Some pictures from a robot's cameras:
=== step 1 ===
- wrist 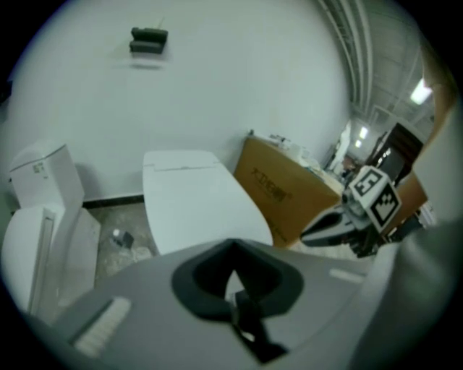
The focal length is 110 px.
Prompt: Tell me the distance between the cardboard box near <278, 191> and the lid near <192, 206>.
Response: 565 millimeters

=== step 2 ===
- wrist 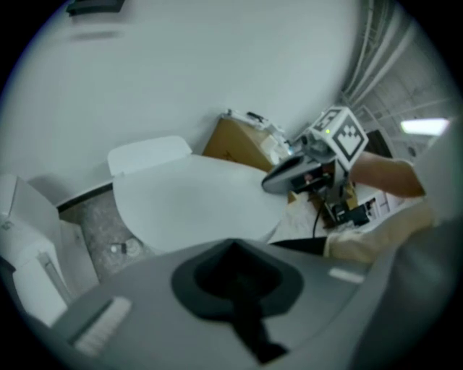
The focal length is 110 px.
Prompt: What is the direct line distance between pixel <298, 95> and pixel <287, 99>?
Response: 253 millimeters

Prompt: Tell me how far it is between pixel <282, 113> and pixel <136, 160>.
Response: 1639 millimeters

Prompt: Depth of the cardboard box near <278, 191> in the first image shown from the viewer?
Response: 691 millimeters

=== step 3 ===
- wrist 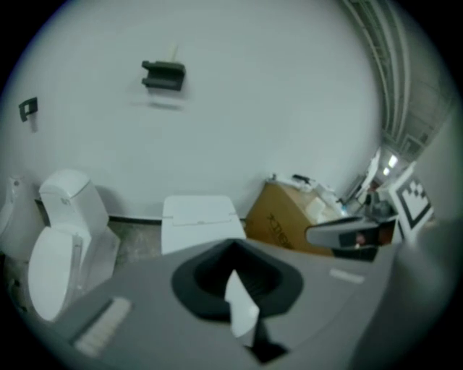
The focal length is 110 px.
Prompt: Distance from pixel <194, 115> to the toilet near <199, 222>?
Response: 531 millimeters

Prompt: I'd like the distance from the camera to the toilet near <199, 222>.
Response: 507 millimeters

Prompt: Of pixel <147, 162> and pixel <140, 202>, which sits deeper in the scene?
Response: pixel <140, 202>

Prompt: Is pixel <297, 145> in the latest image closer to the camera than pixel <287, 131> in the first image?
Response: yes

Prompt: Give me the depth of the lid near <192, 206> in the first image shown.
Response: 335 millimeters

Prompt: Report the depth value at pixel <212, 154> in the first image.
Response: 670 millimeters

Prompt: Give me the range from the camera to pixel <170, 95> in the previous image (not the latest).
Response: 400 millimeters

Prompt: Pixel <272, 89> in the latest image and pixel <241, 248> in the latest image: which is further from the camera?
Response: pixel <272, 89> in the latest image

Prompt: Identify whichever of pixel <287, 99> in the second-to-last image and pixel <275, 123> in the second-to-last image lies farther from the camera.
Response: pixel <275, 123> in the second-to-last image

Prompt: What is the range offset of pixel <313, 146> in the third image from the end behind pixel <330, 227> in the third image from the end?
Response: 1569 millimeters

